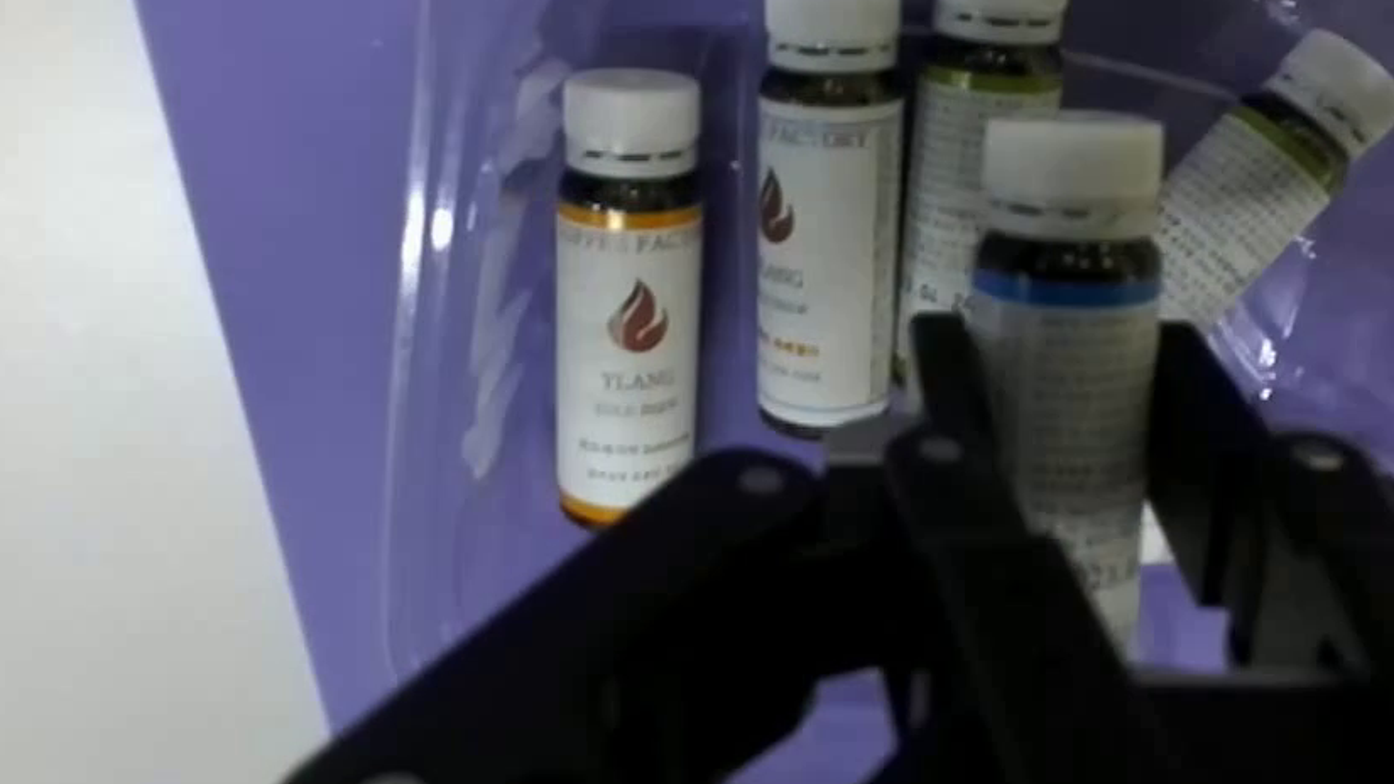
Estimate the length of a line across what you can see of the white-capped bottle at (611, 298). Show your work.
Actual size ≈ 2.4 cm
Endpoints: (555, 298), (700, 298)
Apparent size = 700 - 555 = 145 px
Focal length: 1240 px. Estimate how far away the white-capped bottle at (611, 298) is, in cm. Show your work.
Depth = focal length × actual size / apparent size = 1240 × 2.4 / 145 = 20.5 cm
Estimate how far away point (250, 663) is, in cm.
23.8
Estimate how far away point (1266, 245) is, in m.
0.23
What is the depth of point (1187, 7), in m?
0.23
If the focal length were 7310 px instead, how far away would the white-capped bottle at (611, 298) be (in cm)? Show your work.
Depth = focal length × actual size / apparent size = 7310 × 2.4 / 145 = 121.0 cm
